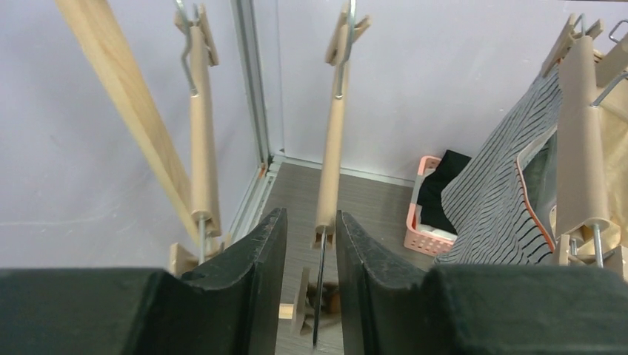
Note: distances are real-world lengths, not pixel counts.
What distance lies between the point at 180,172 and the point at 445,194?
1.257 feet

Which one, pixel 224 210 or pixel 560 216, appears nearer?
pixel 560 216

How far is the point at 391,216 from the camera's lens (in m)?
0.724

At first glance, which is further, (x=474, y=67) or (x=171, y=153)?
(x=474, y=67)

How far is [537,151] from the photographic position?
0.257 metres

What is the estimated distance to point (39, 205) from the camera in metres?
0.271

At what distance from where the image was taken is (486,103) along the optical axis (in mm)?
602

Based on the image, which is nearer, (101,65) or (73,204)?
(101,65)

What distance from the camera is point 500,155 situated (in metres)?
0.363

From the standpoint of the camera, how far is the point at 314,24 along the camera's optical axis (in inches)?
22.24

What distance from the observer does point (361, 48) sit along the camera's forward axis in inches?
22.83

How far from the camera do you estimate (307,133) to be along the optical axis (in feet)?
2.522

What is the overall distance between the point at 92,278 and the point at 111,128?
14.06 inches

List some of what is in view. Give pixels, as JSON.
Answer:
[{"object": "bare hanger", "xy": [331, 140]}]

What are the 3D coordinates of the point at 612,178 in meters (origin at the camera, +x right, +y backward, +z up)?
(0.308, -0.326, 0.001)

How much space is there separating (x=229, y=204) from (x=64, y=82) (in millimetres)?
452

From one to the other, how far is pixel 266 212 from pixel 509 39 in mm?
560

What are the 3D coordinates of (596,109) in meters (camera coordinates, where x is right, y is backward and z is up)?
(0.186, -0.208, 0.046)
